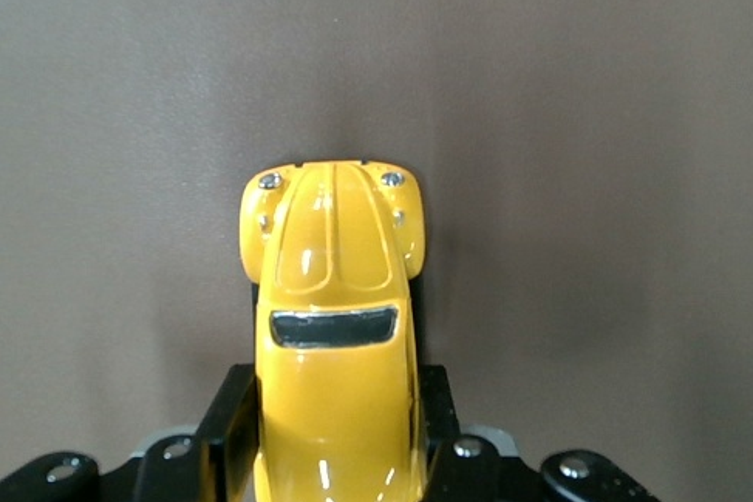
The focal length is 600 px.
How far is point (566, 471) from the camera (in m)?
0.11
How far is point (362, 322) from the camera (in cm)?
13.5
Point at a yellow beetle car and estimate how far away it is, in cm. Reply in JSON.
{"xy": [330, 229], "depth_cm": 13.9}
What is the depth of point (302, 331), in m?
0.13
